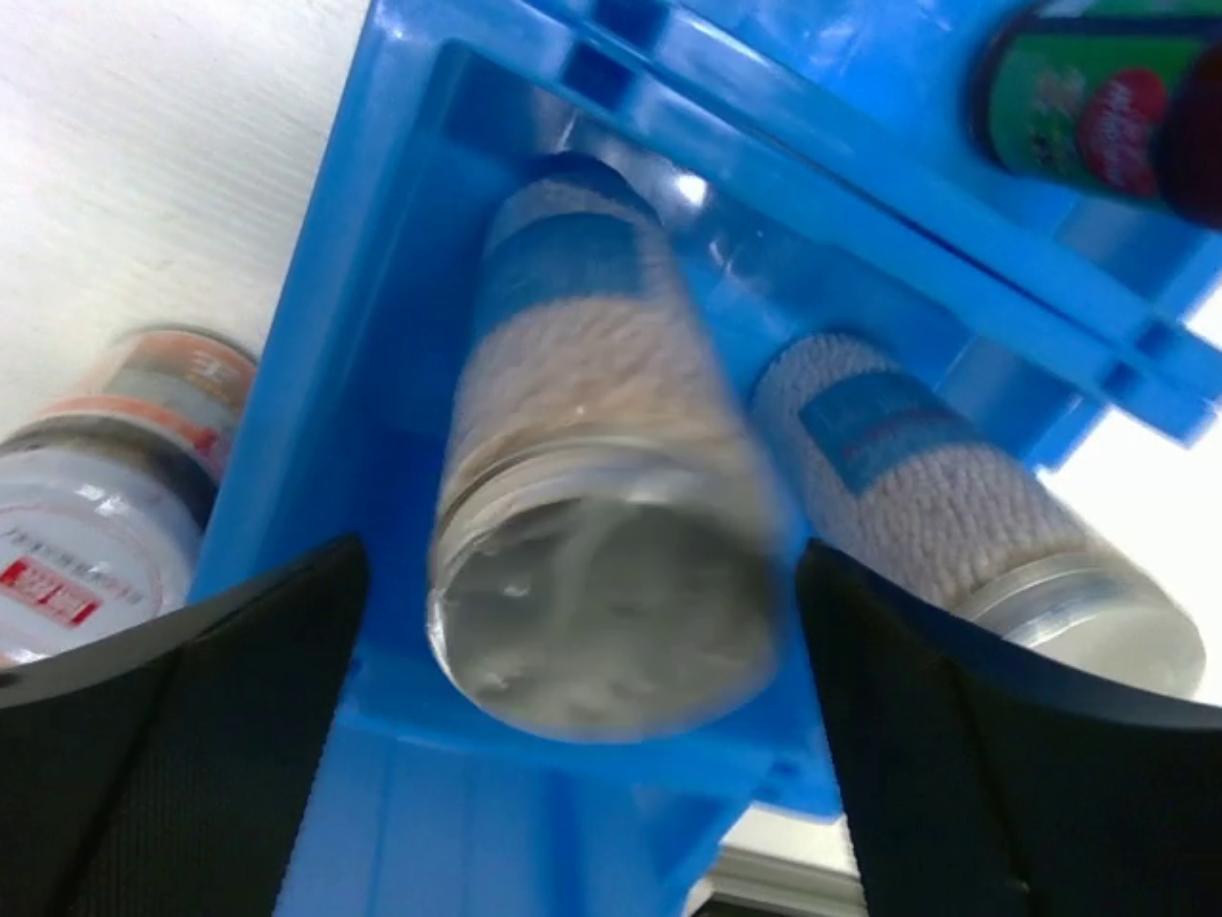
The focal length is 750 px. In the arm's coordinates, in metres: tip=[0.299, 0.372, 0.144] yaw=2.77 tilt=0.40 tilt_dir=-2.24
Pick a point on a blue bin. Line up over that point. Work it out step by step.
Blue bin: pixel (816, 209)
Spot straight below the gripper: (579, 553)
Offset right in the image: about 0.045 m
Offset up in the image: about 0.063 m
Image right, in the arm's axes = (cos(yaw), sin(yaw)) = (cos(2.77), sin(2.77)) = (-0.932, 0.363)
Image up, in the arm's axes = (-sin(yaw), cos(yaw)) = (-0.363, -0.932)
Move = offset right * image right + offset up * image up = 0.045 * (-0.932, 0.363) + 0.063 * (-0.363, -0.932) = (-0.065, -0.042) m
Target = tip + move = (0.299, 0.372) + (-0.065, -0.042) = (0.234, 0.330) m
Distance to move = sqrt((-0.065)^2 + (-0.042)^2) = 0.077 m
Lined up before the move (within 0.02 m)? 0.077 >= 0.02, so no
